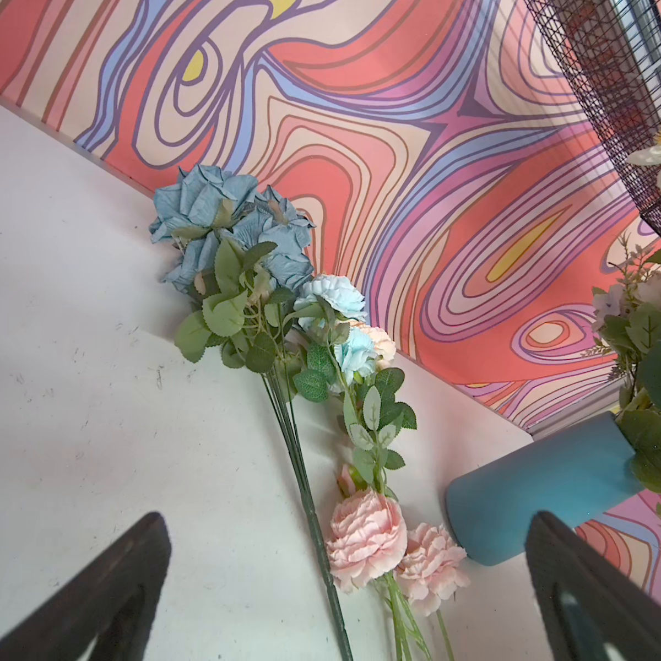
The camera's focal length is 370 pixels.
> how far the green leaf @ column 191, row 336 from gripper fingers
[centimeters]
24.7 centimeters
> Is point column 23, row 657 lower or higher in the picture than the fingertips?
lower
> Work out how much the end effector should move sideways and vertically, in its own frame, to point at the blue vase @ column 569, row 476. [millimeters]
right by 232 millimeters; down by 212 millimeters
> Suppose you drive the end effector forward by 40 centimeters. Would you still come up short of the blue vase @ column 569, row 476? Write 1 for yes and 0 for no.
0
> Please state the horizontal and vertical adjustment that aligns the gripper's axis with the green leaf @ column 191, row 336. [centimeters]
left by 12.4 centimeters; down by 5.6 centimeters
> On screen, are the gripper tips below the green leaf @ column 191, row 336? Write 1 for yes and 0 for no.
1
